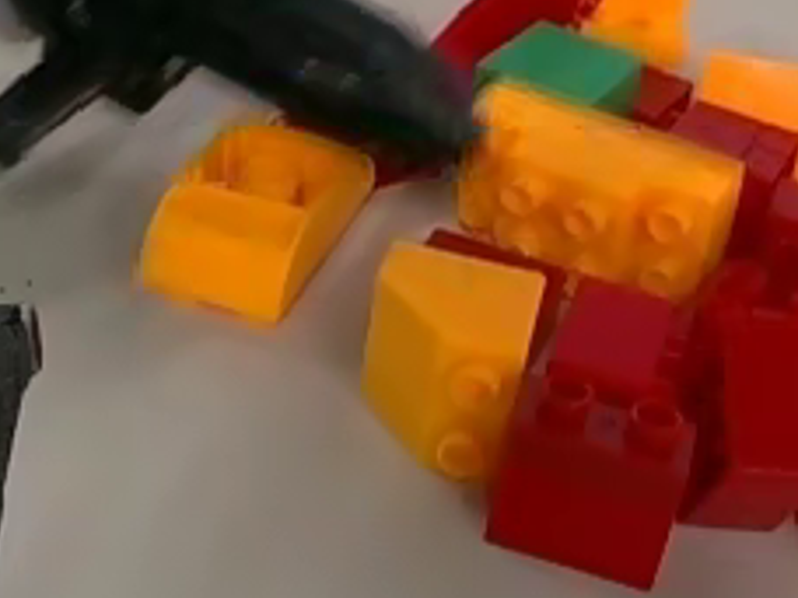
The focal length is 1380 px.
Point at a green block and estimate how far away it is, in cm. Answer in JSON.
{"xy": [586, 71], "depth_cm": 35.3}
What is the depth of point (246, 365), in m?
0.287
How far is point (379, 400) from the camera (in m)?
0.277
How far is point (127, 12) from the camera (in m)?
0.306
